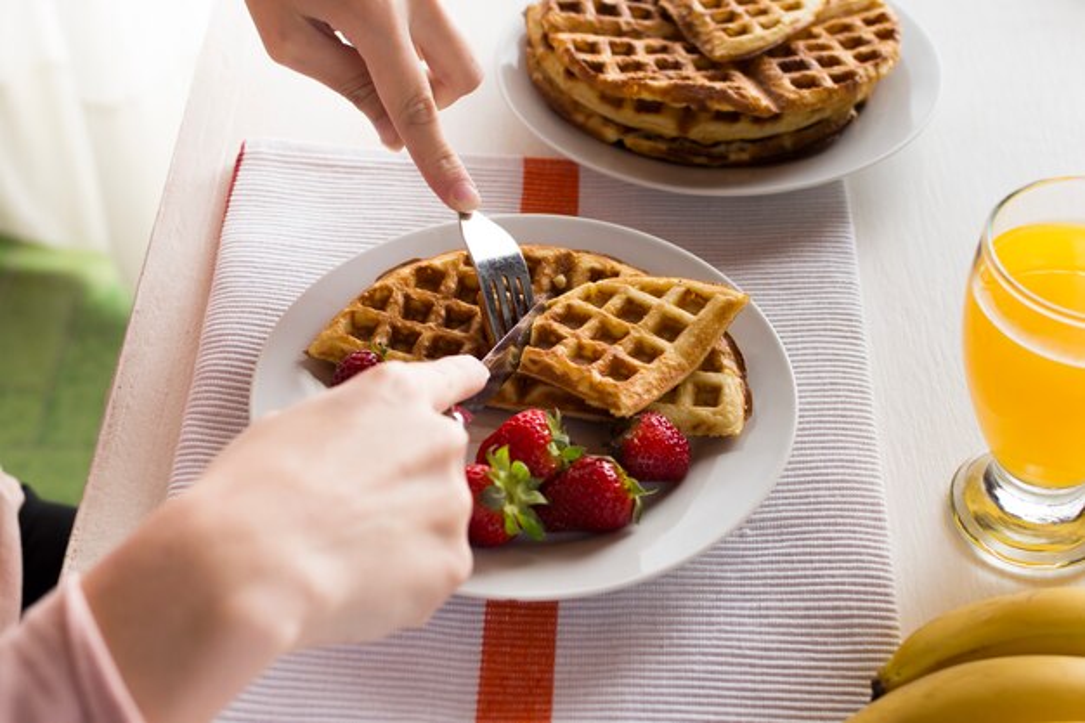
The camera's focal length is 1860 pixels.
(1) From where this photo was taken, how far away is the white plate at pixel (671, 512)? A rough figure will do. Don't use digits.
Solution: eight hundred sixteen millimetres
(2) From where this photo was taken, how far away is the silver fork at pixel (498, 271)? A rough figure will do. Don't use digits.
Solution: nine hundred fifteen millimetres
(3) From where this photo was taken, how far away is the round waffle at pixel (444, 304)? A rough figure will do. Don't use digits.
Solution: nine hundred twenty-one millimetres
(4) From where this photo was taken, how far away is the red strawberry at pixel (591, 498)? A rough figure will do. Don't use digits.
Solution: seven hundred ninety-three millimetres
(5) From where this photo was taken, how far away is the spot at pixel (749, 408)? A rough figure will do. Don't use digits.
Solution: eight hundred sixty millimetres
(6) From where this photo was taken, how far away is the knife at pixel (505, 358)? A rough figure will do. Don't use digits.
Solution: eight hundred seventy-eight millimetres
(7) What depth would a depth sensor at the camera report for the spot at pixel (782, 501)? A rough figure will do. Don't use digits.
Solution: eight hundred forty-eight millimetres
